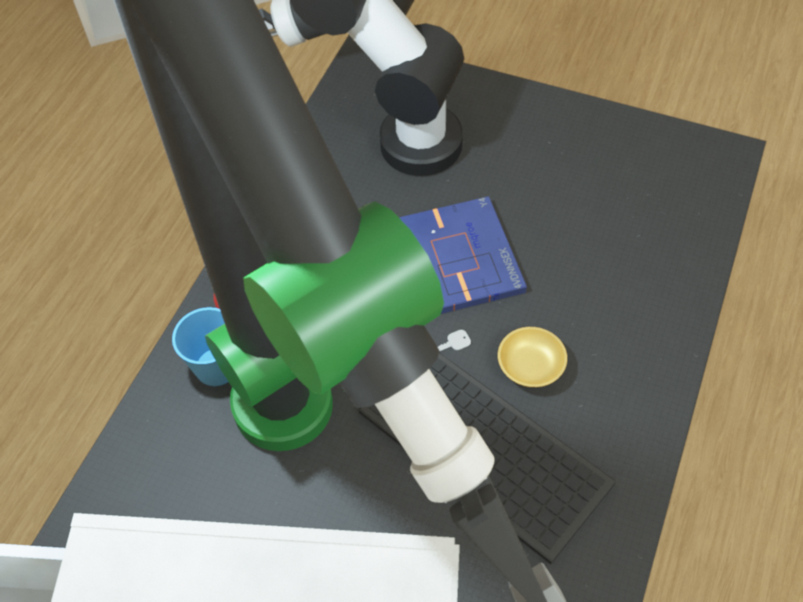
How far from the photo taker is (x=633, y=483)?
1181 millimetres

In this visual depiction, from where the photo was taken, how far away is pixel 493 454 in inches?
46.79

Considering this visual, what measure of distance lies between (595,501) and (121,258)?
1524 mm

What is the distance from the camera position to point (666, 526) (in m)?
1.937

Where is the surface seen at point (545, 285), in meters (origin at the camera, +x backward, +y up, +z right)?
(-1.342, 0.021, 0.198)

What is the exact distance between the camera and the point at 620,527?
1151 mm

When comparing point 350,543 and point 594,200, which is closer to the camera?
point 350,543

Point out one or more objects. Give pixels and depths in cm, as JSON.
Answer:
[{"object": "bowl", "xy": [532, 357], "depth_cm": 127.6}]

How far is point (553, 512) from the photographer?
3.760 feet

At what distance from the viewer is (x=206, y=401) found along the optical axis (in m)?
1.258

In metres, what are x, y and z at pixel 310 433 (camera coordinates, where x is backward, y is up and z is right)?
(-1.204, -0.164, -0.112)

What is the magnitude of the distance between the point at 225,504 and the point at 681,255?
70.3 centimetres

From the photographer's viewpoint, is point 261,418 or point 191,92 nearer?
point 191,92

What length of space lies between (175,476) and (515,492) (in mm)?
417

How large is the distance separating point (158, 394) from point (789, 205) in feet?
5.607

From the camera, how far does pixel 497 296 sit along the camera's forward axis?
1324mm

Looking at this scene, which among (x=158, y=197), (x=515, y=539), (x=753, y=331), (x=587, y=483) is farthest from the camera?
(x=158, y=197)

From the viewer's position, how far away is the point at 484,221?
1.386 meters
